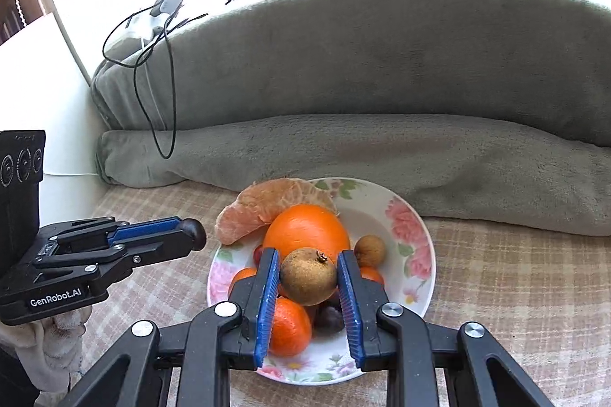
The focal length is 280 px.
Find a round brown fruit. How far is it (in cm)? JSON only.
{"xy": [309, 276], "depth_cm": 11.1}
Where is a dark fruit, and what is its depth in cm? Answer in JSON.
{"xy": [330, 317], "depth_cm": 17.8}
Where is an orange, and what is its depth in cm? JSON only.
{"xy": [306, 234], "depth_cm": 17.9}
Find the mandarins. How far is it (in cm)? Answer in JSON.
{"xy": [288, 328], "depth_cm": 15.1}
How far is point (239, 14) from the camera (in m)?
0.222
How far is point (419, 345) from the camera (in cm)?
6.2
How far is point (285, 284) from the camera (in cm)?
11.5
